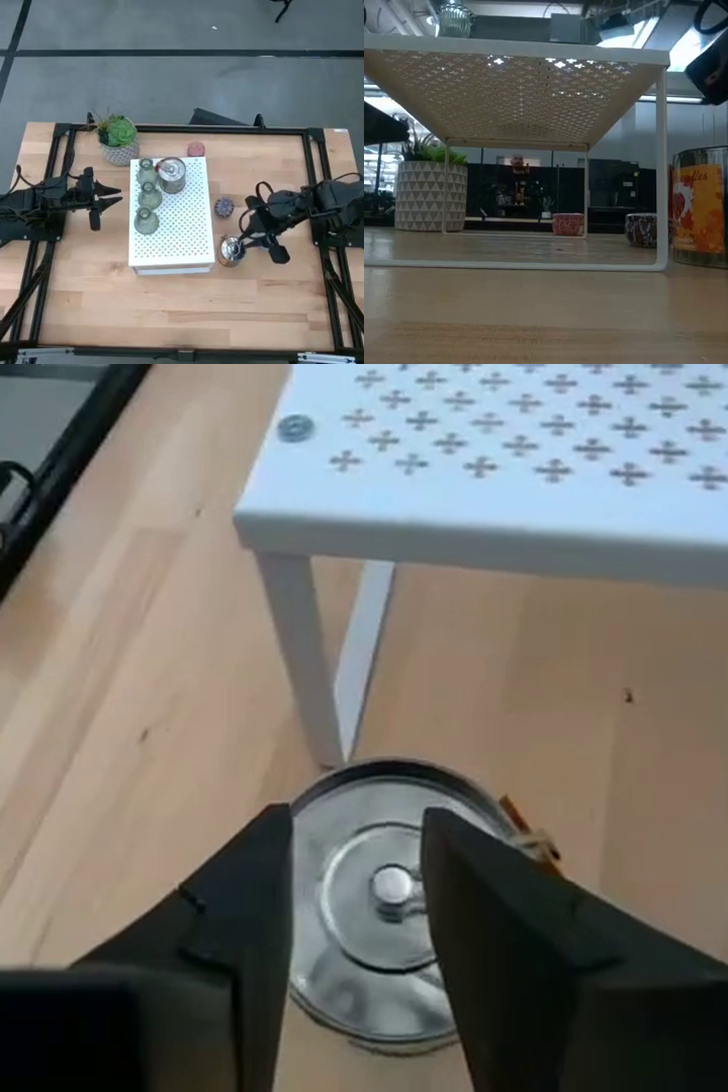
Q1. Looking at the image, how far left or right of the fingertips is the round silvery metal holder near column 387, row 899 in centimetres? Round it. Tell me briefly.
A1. My estimate is 1 cm right.

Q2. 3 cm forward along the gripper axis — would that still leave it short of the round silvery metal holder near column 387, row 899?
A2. yes

